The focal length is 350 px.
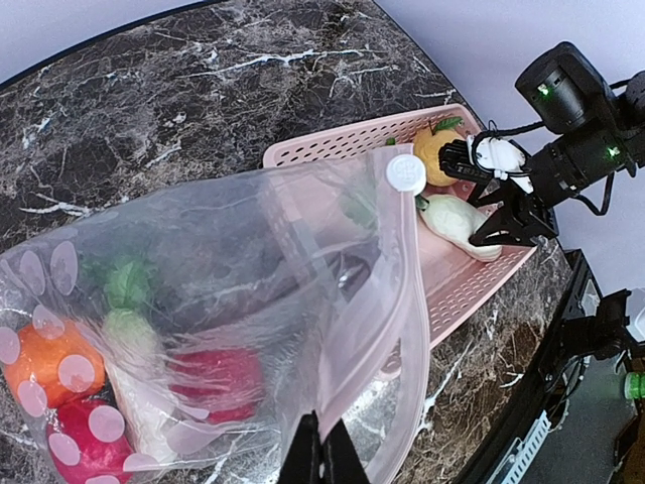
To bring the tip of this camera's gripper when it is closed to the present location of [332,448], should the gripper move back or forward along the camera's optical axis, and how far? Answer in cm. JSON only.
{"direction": "back", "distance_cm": 2.0}

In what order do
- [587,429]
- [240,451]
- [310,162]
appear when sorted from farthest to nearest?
1. [587,429]
2. [310,162]
3. [240,451]

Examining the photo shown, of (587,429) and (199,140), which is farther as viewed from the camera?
(587,429)

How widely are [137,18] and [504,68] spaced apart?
1.978 feet

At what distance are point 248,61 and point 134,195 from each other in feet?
0.740

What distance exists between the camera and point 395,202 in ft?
0.437

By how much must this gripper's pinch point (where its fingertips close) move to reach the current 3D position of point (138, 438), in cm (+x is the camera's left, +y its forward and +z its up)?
(12.7, 10.5, -8.4)

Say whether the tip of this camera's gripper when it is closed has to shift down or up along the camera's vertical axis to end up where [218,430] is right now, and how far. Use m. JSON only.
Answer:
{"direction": "down", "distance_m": 0.090}

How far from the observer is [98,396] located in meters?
0.195

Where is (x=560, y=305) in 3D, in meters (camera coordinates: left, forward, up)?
(-0.435, 0.495, -0.108)

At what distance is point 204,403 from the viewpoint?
229mm

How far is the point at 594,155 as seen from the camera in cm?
23.3

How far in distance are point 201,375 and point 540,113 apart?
1.177ft

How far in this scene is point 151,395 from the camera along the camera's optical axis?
0.702 feet

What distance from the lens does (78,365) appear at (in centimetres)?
19.1

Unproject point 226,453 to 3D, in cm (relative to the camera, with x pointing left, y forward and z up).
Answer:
(7.6, 25.8, -18.3)

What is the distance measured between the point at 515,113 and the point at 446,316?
1.504 feet

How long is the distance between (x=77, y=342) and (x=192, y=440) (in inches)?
4.45

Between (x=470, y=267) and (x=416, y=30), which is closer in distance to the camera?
(x=470, y=267)

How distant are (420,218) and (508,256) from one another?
12.5cm

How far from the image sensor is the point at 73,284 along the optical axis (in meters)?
0.239

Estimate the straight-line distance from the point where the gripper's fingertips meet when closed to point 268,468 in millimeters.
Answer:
243

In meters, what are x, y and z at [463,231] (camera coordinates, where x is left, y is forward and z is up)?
(-0.177, 0.385, 0.014)

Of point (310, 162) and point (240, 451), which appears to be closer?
point (240, 451)

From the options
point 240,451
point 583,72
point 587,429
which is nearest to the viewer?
point 583,72

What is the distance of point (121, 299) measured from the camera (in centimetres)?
24.8

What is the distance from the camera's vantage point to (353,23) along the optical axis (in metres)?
0.494
